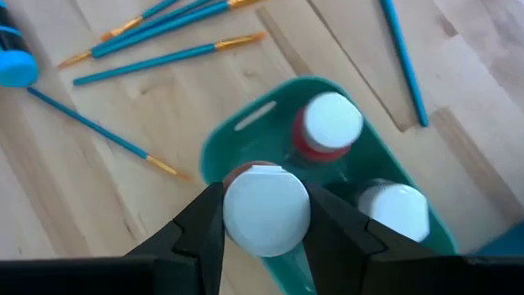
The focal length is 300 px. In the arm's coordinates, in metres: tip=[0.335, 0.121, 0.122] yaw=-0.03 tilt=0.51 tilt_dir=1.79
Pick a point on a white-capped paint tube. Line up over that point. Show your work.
White-capped paint tube: pixel (267, 209)
Where the gripper would land: (268, 197)
Error right in the picture ≈ 0.000 m
Error up in the picture ≈ -0.003 m
Picture right, in the arm's axes = (cos(yaw), sin(yaw)) = (cos(-0.03), sin(-0.03)) = (1.000, -0.030)
Picture up, in the arm's axes = (-sin(yaw), cos(yaw)) = (0.030, 1.000)
Move = error right × picture right + error up × picture up = 0.000 × (1.000, -0.030) + (-0.003) × (0.030, 1.000) = (0.000, -0.003) m
Target = tip + move = (0.335, 0.121) + (0.000, -0.003) = (0.335, 0.118) m
Distance to move = √(0.000² + (-0.003)²) = 0.003 m
Lined up already (within 0.02 m)? 0.003 < 0.02, so yes
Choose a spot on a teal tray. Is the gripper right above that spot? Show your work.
Teal tray: pixel (251, 122)
Where the gripper would land: (268, 197)
Error right in the picture ≈ -0.015 m
Error up in the picture ≈ 0.048 m
Picture right, in the arm's axes = (cos(yaw), sin(yaw)) = (cos(-0.03), sin(-0.03)) = (1.000, -0.030)
Picture up, in the arm's axes = (-sin(yaw), cos(yaw)) = (0.030, 1.000)
Move = error right × picture right + error up × picture up = -0.015 × (1.000, -0.030) + 0.048 × (0.030, 1.000) = (-0.014, 0.048) m
Target = tip + move = (0.335, 0.121) + (-0.014, 0.048) = (0.321, 0.169) m
Distance to move = √((-0.014)² + 0.048²) = 0.050 m
Lined up (within 0.02 m)? 0.050 ≥ 0.02, so no
